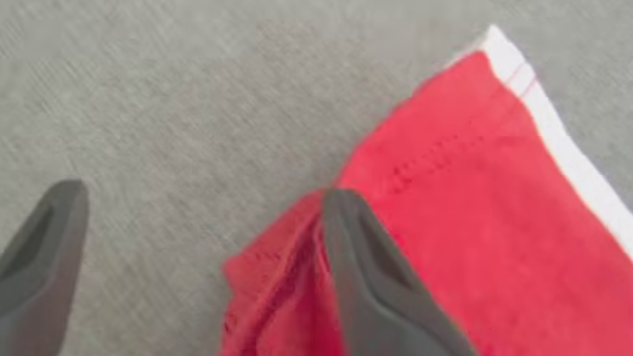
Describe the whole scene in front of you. A piece of red fabric with a white band along one edge lies on a plain grey surface, partly bunched up. Two dark grey gripper fingers reach in from the bottom of the view, one of them over the fabric.
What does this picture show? It shows my two dark gripper fingers above a red cloth with a white edge on a grey surface.
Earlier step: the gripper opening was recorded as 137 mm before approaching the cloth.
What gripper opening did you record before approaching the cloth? 137 mm
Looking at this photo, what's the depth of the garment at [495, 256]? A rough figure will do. 16 cm.
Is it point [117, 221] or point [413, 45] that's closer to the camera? Point [117, 221].
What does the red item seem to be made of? It seems to be made of soft woven or knitted fabric.
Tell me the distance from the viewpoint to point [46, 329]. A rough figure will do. 8 cm.
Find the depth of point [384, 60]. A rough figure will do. 23 cm.
